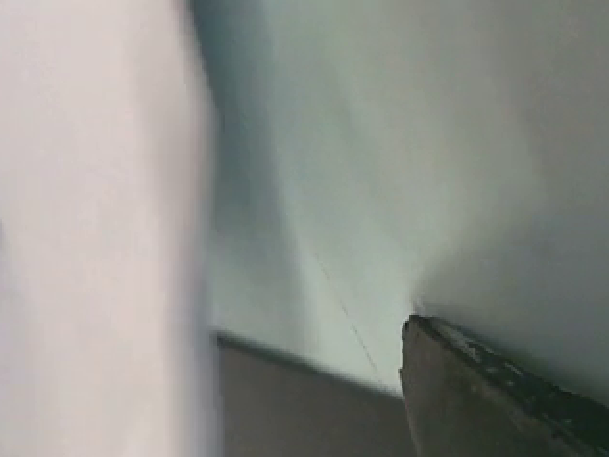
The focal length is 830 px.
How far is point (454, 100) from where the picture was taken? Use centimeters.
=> 11.4 cm
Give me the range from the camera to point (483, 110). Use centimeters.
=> 11.0 cm
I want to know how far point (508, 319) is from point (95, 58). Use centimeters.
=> 12.8 cm
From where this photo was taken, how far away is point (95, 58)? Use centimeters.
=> 20.5 cm
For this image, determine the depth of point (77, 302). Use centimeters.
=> 24.7 cm
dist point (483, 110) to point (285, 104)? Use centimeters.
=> 5.3 cm
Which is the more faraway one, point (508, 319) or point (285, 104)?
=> Point (285, 104)
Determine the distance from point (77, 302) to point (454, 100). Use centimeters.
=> 16.5 cm
